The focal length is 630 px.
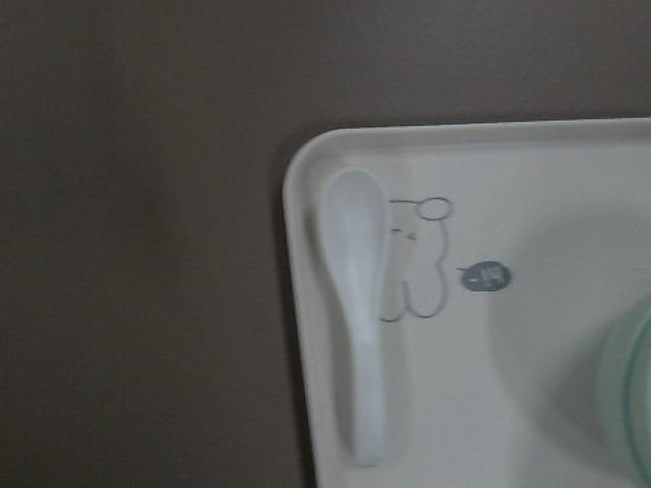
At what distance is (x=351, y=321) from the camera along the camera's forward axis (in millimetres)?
308

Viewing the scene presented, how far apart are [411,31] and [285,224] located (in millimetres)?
125

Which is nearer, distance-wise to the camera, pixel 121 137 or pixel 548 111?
pixel 121 137

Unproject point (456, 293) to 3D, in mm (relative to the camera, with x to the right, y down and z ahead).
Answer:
(69, 26, 334)

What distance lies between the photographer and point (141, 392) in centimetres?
30.7

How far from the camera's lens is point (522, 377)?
33.6 centimetres

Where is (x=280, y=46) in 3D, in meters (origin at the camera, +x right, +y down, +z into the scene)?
(-0.024, -0.103, 0.328)

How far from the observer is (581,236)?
0.346m

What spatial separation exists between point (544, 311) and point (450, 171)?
9.0 centimetres

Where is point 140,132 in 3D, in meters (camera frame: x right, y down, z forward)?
(-0.093, -0.056, 0.314)

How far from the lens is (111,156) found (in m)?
0.311

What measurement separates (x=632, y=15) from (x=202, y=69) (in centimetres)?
24.4

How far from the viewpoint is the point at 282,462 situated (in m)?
0.315

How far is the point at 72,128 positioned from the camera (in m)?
0.309

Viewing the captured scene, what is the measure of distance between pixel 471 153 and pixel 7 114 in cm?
23.6

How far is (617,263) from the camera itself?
34.9 centimetres

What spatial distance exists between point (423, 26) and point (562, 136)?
0.315 feet

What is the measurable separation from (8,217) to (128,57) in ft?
0.322

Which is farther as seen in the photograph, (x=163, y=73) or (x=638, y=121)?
(x=638, y=121)

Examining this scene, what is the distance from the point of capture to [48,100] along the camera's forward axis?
1.012ft
